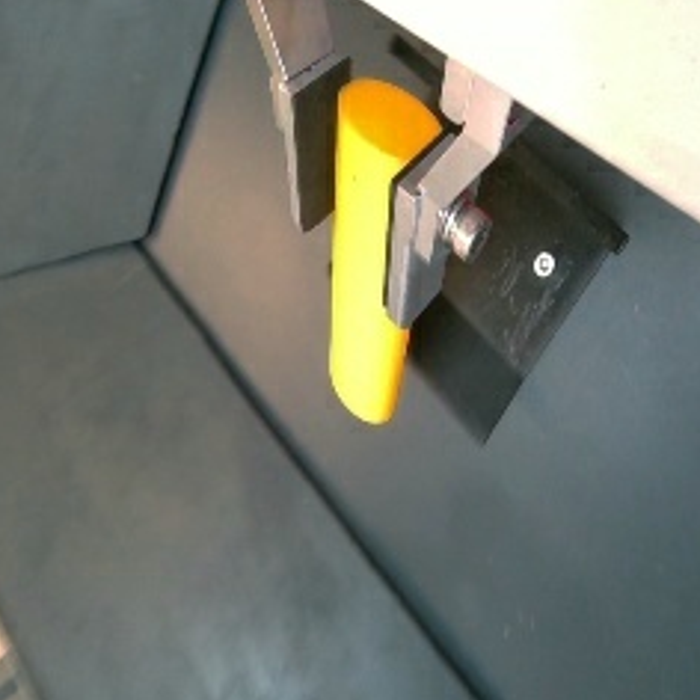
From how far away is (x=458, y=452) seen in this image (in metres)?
0.300

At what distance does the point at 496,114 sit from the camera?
0.300 ft

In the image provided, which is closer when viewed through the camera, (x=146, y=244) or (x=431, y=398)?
(x=431, y=398)

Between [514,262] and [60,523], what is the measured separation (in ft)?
1.121

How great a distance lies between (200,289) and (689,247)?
33.3 cm

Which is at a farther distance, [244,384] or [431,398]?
[244,384]

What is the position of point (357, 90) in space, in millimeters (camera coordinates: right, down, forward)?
(2, -56, 131)

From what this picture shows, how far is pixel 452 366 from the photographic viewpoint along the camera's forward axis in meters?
0.266

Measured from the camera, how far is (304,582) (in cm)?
32.8

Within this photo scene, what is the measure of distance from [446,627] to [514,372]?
0.148m

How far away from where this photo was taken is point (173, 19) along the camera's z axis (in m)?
0.327

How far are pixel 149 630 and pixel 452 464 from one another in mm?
223

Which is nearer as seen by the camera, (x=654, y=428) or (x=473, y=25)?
(x=473, y=25)

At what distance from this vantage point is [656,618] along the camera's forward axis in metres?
0.260

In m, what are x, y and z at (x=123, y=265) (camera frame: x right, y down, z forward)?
(-0.200, -0.056, 0.402)

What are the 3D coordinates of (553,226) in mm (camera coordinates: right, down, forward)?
(109, -50, 248)

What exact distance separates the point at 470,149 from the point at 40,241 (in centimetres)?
41.3

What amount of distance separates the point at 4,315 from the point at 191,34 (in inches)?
9.51

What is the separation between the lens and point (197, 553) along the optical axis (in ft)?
1.088

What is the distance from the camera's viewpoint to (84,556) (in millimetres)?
330

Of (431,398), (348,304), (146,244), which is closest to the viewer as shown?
(348,304)

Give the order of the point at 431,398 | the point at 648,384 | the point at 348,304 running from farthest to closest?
the point at 431,398, the point at 648,384, the point at 348,304

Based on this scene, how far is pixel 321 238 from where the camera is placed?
1.065 ft
